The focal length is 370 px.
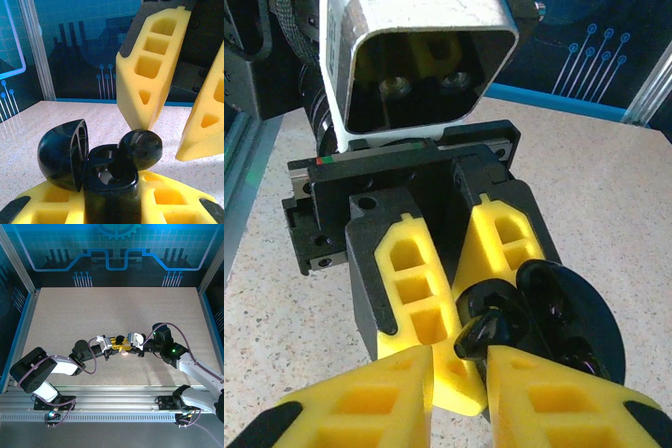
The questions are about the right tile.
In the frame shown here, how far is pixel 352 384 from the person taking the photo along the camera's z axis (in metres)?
0.070

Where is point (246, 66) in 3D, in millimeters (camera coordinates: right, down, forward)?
(-108, -84, 197)

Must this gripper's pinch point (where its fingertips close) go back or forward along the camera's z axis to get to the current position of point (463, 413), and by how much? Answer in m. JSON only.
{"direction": "forward", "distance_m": 0.019}

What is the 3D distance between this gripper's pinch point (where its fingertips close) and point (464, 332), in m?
0.012

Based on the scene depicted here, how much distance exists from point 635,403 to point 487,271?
0.070m

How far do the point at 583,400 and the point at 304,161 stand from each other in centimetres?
11.3

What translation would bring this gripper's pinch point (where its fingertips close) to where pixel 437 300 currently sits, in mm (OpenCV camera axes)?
(-6, -12, 20)

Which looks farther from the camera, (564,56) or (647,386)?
(564,56)

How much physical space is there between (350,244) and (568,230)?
0.398 metres

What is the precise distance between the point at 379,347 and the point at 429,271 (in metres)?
0.027

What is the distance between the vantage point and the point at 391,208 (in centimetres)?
12.2

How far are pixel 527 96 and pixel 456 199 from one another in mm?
666

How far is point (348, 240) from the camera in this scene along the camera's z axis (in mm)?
114

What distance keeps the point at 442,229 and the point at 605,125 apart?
659mm

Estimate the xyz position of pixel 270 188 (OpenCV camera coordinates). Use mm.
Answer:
(-189, -37, 390)

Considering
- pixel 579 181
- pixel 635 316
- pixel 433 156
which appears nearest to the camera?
pixel 433 156

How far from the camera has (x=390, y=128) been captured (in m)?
0.114

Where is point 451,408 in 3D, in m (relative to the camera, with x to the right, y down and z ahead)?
(0.001, 0.057, 0.112)

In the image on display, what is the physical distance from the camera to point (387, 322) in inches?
4.14

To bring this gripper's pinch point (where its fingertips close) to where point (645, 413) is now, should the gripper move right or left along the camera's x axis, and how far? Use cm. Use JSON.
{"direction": "right", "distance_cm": 2.9}

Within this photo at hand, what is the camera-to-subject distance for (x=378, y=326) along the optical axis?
0.104m

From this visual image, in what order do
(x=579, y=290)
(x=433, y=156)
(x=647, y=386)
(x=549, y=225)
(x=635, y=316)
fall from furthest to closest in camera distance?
1. (x=549, y=225)
2. (x=635, y=316)
3. (x=647, y=386)
4. (x=433, y=156)
5. (x=579, y=290)

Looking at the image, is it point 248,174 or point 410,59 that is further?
point 248,174

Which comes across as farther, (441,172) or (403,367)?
(441,172)

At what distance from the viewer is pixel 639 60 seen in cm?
73.1

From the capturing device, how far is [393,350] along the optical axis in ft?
0.339

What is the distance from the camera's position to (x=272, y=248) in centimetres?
34.2
